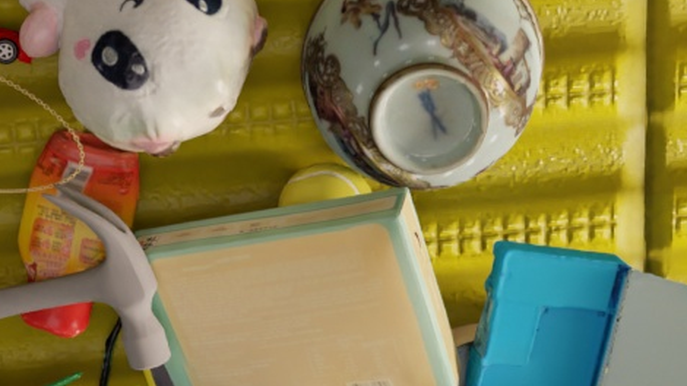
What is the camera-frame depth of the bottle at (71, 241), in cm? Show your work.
Opposite edges: (100, 140), (30, 326)
Physical size across the line of sight ≈ 13.3 cm
Apparent size = √((100 - 30)² + (326 - 140)²) = 199 px
Focal length ≈ 1340 px
Depth = focal length × physical size / apparent size = 1340 × 13.3 / 199 = 89.6 cm
